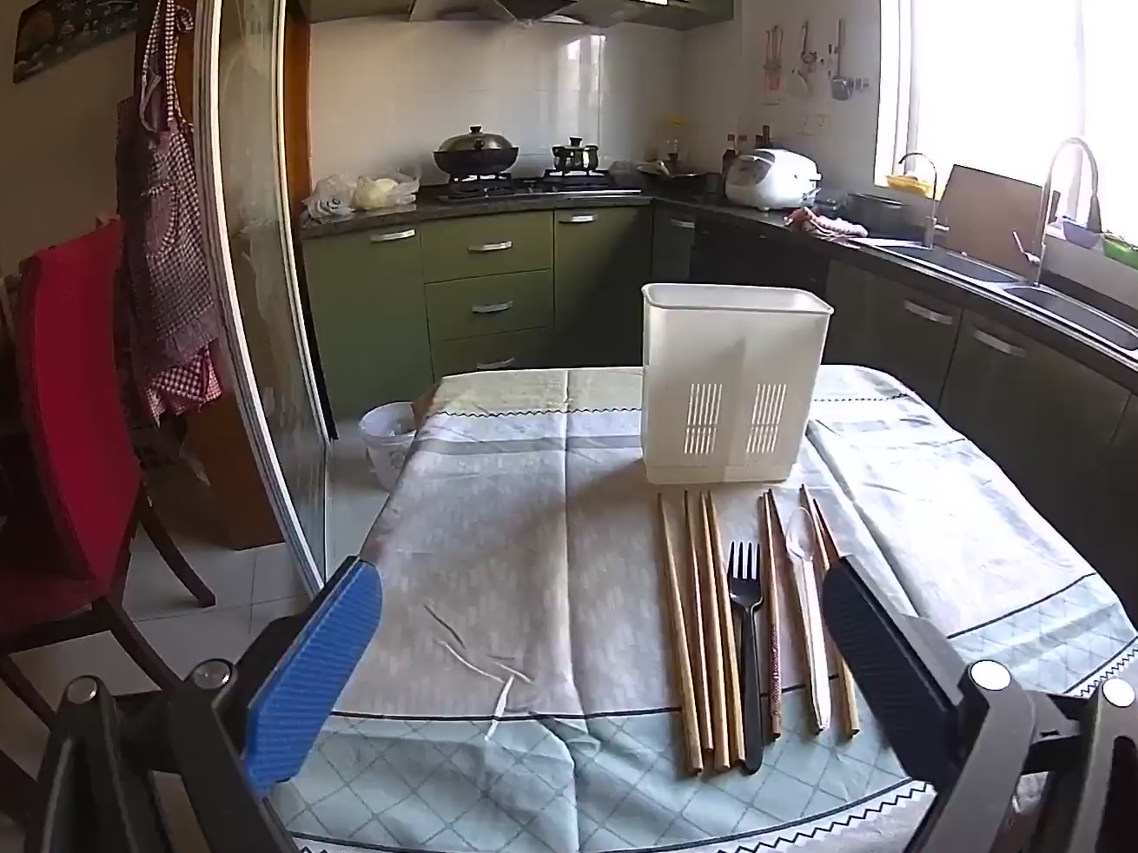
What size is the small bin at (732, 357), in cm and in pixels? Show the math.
Real size: about 16.2 cm
Opposite edges: (736, 480), (737, 285)
Size in pixels = sqrt((737 - 736)^2 + (480 - 285)^2) = 195 px
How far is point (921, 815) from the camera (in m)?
0.178
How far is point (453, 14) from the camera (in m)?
1.654
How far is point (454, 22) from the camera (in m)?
1.713
